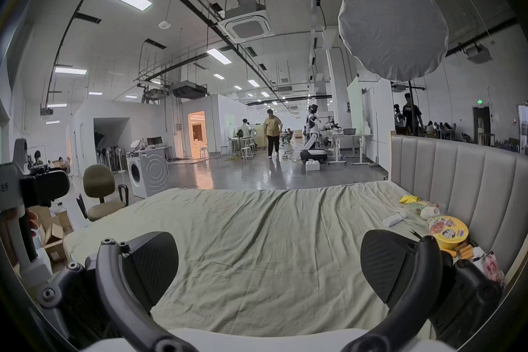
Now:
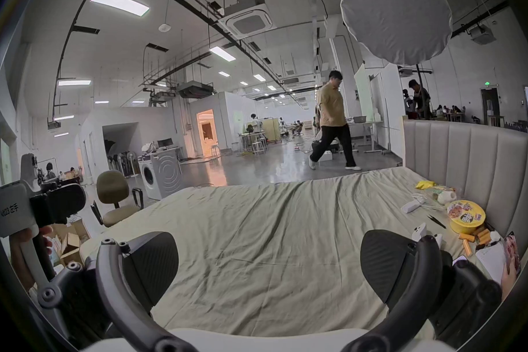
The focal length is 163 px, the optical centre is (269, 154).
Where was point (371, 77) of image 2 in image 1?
[364, 91]
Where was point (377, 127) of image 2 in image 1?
[366, 140]
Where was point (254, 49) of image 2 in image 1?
[250, 54]
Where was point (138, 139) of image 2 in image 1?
[128, 135]
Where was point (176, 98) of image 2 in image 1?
[169, 97]
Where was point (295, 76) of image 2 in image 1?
[289, 84]
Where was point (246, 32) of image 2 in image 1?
[244, 37]
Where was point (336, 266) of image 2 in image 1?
[315, 275]
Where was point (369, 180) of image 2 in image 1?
[354, 192]
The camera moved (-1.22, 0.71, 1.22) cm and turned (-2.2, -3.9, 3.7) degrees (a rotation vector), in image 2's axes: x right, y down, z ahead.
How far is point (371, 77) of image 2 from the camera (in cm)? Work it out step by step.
Match in image 1: (364, 91)
Lens distortion: too large to triangulate
Depth ≈ 332.2 cm
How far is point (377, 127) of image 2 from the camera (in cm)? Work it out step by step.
Match in image 1: (366, 140)
Lens distortion: too large to triangulate
Depth ≈ 356.8 cm
